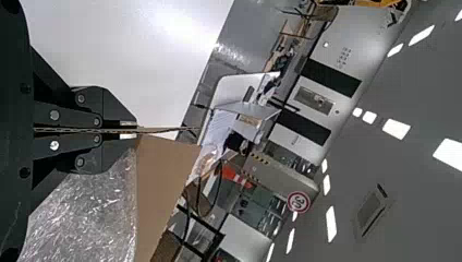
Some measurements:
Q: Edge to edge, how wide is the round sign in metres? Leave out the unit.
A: 0.43
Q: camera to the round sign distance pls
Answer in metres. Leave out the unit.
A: 4.81
